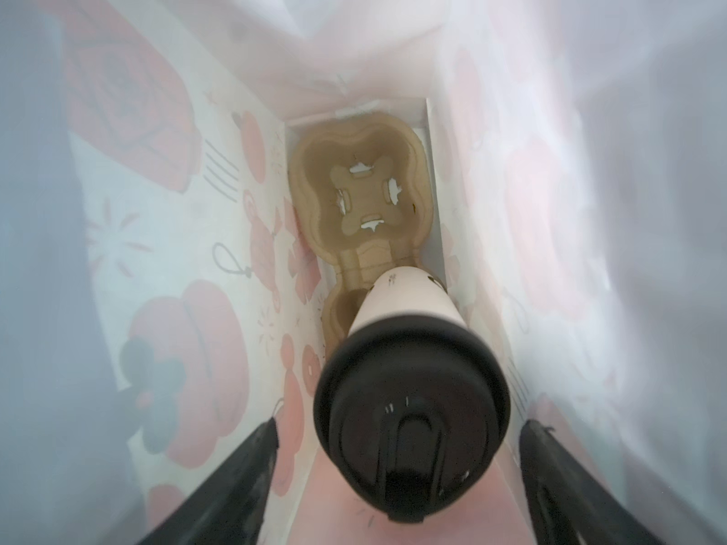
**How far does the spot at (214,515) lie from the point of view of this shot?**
About 7.4 cm

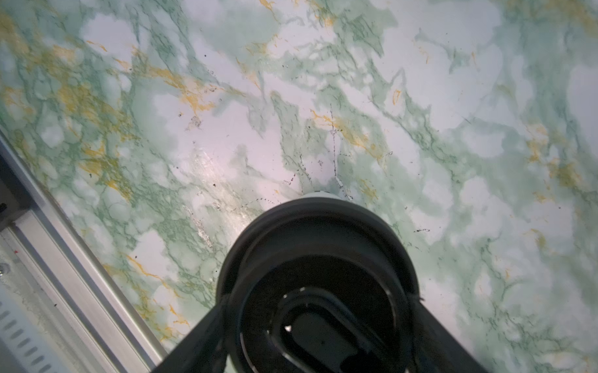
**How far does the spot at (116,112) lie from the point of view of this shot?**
About 20.6 cm

